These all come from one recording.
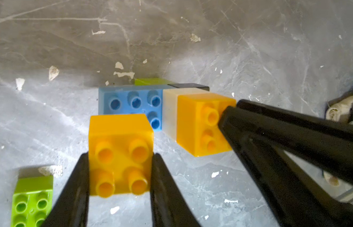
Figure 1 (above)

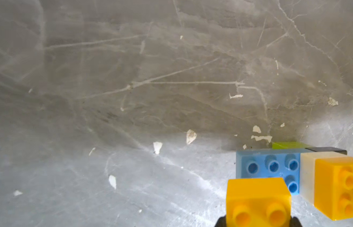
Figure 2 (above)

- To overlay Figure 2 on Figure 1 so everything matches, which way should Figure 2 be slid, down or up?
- Up.
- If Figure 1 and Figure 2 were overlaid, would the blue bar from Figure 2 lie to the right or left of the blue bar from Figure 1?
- Right.
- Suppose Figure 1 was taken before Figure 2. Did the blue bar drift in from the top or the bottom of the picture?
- The top.
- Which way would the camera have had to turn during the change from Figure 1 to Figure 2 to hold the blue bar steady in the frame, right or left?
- Right.
